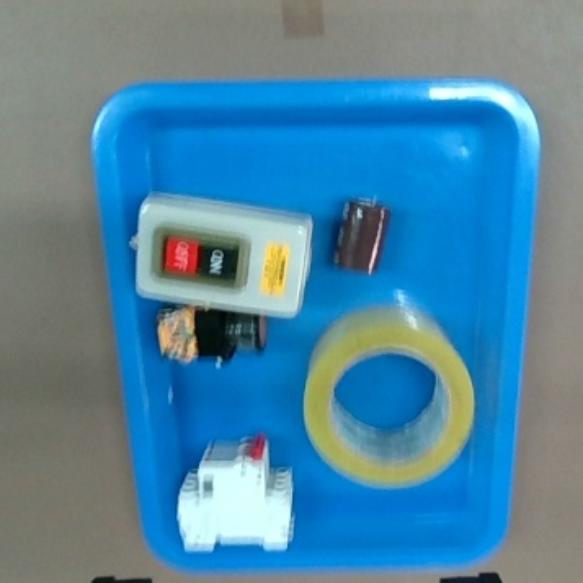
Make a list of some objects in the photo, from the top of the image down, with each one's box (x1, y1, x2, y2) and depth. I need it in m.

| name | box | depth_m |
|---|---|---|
| blue plastic tray | [93, 80, 539, 572] | 0.404 |
| brown cylindrical capacitor | [335, 201, 390, 274] | 0.387 |
| yellow tape roll | [304, 305, 475, 488] | 0.425 |
| white circuit breaker | [176, 434, 294, 552] | 0.439 |

